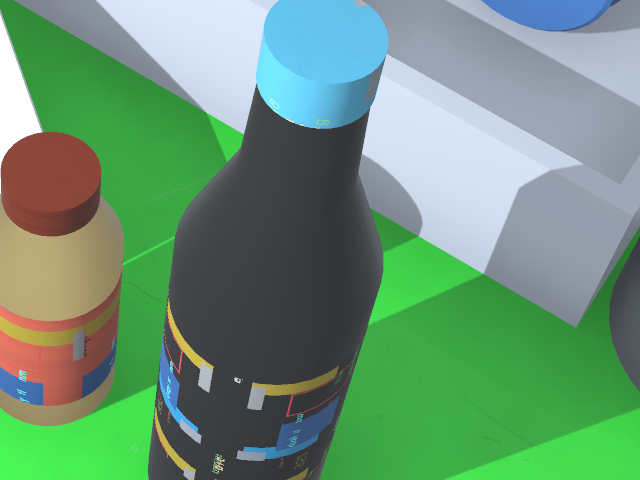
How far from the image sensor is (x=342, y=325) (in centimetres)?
45.2

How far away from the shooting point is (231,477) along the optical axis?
0.52m

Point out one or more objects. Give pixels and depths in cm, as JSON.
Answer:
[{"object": "bottle", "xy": [276, 263], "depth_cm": 43.2}]

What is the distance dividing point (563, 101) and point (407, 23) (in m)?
0.07

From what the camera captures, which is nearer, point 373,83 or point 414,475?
point 373,83

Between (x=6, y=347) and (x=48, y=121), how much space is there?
5.53 inches

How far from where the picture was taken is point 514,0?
2.291 ft

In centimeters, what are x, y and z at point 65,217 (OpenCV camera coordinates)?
(-7.6, -0.7, 48.8)

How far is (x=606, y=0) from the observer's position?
67.0 cm

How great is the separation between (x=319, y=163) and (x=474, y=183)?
20.7cm

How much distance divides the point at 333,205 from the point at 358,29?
5.3 centimetres

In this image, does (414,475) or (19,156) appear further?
(414,475)

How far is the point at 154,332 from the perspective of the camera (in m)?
0.60

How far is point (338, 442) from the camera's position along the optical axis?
58.9 centimetres

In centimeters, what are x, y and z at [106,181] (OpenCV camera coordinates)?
(-8.3, -2.3, 64.0)

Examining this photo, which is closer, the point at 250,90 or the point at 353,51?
the point at 353,51

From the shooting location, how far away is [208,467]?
515mm

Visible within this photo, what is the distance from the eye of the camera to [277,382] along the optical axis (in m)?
0.47
